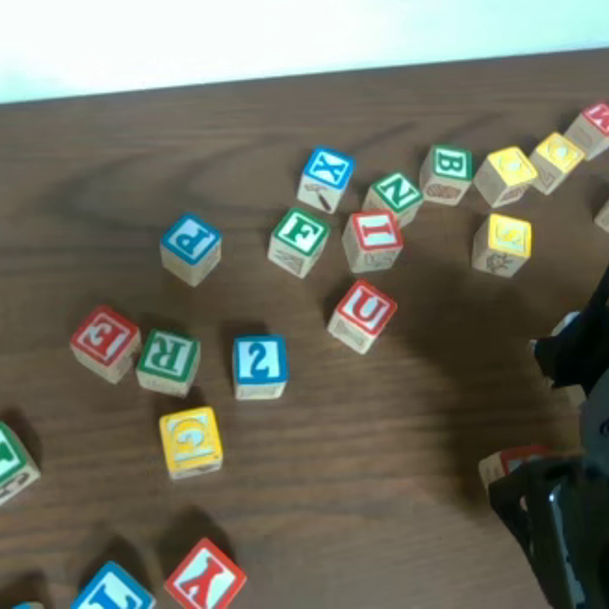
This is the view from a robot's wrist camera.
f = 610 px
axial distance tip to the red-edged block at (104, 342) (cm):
22.6
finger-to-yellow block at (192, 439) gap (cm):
24.4
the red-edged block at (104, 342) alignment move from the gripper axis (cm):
left by 9.5 and down by 11.7
